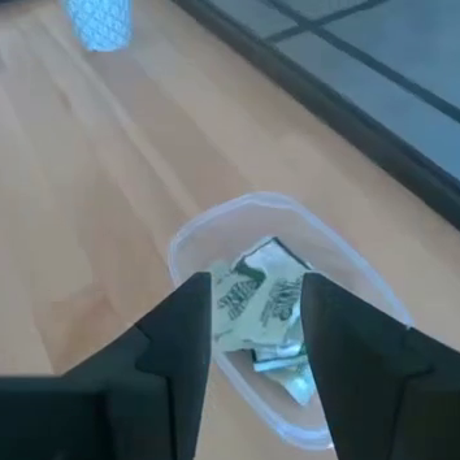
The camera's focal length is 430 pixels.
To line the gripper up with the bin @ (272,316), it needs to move 1.9cm to the right.
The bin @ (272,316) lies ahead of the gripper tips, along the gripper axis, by 10.9cm.
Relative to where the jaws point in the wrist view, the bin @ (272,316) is 7.0cm down.
